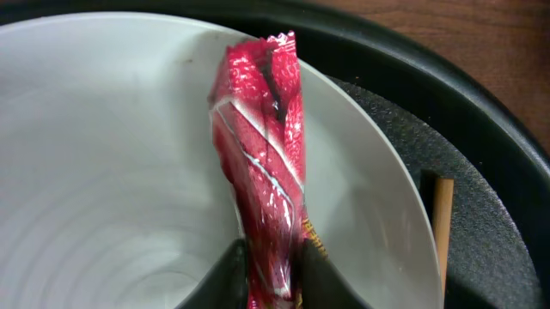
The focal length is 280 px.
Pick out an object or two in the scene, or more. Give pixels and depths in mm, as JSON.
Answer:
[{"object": "red snack wrapper", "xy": [261, 163], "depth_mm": 78}, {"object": "pale grey-green plate", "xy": [113, 172], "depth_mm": 92}]

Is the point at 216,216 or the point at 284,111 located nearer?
the point at 284,111

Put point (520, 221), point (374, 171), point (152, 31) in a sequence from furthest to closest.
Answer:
point (520, 221)
point (374, 171)
point (152, 31)

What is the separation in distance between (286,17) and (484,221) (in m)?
0.134

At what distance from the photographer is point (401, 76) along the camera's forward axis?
4.26 inches

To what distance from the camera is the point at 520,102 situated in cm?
14.6

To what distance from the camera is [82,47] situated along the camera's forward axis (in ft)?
0.249

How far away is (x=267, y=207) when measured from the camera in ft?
0.257

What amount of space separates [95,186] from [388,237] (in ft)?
0.341

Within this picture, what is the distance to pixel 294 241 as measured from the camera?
0.080 metres

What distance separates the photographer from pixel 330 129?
97 mm

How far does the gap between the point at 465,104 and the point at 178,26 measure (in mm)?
111

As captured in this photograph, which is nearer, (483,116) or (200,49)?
(200,49)

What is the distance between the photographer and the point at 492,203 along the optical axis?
136 millimetres

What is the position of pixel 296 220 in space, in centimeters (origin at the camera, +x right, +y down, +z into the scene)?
(0.6, 1.9, 8.1)

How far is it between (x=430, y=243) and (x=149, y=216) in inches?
3.91

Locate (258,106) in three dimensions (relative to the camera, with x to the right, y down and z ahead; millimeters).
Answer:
(-5, -14, 78)

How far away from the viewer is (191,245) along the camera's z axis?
0.332ft
